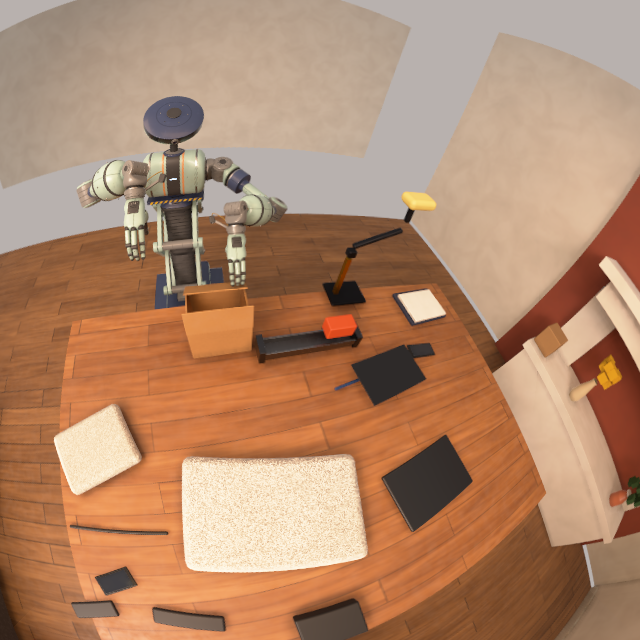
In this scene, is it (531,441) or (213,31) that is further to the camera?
(213,31)

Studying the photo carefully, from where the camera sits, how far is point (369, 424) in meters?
0.95

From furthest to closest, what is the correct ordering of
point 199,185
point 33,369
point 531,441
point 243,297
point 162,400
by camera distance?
1. point 531,441
2. point 33,369
3. point 199,185
4. point 243,297
5. point 162,400

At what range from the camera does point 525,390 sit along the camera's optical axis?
1747mm

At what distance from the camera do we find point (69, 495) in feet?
1.67

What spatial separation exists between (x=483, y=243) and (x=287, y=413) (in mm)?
2749

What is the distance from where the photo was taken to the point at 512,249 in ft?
7.38

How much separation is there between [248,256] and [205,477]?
6.652 feet

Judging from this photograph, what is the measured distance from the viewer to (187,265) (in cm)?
152.0

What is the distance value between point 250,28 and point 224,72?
2.674ft

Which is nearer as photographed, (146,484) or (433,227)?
(146,484)

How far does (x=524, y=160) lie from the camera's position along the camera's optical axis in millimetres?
1859

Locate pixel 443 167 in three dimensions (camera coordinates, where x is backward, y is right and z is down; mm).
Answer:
(-2846, 1513, -1869)

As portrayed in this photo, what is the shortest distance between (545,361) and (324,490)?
1.92 metres

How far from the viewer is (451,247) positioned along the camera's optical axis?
301.8 centimetres

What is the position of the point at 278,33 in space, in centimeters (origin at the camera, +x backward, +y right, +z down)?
(-252.4, -60.9, -420.6)

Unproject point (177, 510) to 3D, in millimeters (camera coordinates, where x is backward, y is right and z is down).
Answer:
(-620, -423, 566)

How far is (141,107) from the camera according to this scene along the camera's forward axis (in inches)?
108.54

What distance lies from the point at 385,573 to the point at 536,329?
2.37 meters

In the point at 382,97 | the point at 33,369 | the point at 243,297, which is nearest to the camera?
the point at 243,297

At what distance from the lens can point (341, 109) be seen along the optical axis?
12.854 feet

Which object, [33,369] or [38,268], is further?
[38,268]

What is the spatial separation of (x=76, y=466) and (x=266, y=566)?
2.126 feet
